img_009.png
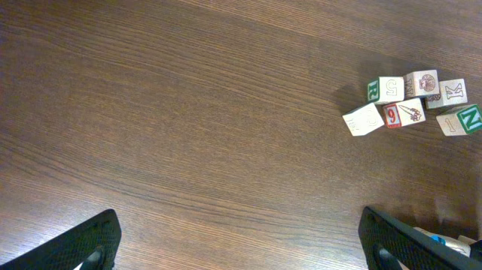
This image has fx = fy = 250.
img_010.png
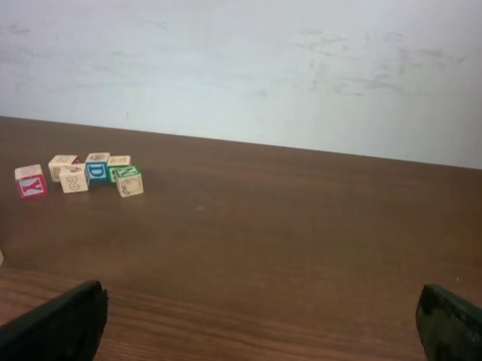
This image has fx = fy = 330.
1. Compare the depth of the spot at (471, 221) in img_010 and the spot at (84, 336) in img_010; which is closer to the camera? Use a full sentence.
Of the spot at (471, 221) in img_010 and the spot at (84, 336) in img_010, nearest the camera position is the spot at (84, 336) in img_010.
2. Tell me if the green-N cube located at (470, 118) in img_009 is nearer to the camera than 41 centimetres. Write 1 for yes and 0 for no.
1
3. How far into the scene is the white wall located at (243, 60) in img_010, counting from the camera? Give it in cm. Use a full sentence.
The white wall located at (243, 60) in img_010 is at a depth of 56.5 centimetres.
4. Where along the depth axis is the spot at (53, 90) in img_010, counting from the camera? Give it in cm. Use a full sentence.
Seen from the camera, the spot at (53, 90) in img_010 lies at a depth of 66.0 centimetres.
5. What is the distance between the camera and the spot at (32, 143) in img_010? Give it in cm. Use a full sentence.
The spot at (32, 143) in img_010 has a depth from the camera of 60.3 centimetres.
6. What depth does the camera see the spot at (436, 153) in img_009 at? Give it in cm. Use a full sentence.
The distance between the lens and the spot at (436, 153) in img_009 is 32.7 centimetres.
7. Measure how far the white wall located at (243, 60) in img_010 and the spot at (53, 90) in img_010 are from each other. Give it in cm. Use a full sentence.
The spot at (53, 90) in img_010 lies at a distance from the white wall located at (243, 60) in img_010 of about 38.6 centimetres.
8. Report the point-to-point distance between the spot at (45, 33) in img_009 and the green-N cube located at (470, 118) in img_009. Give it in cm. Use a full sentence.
Between the spot at (45, 33) in img_009 and the green-N cube located at (470, 118) in img_009, the distance is 55.5 centimetres.
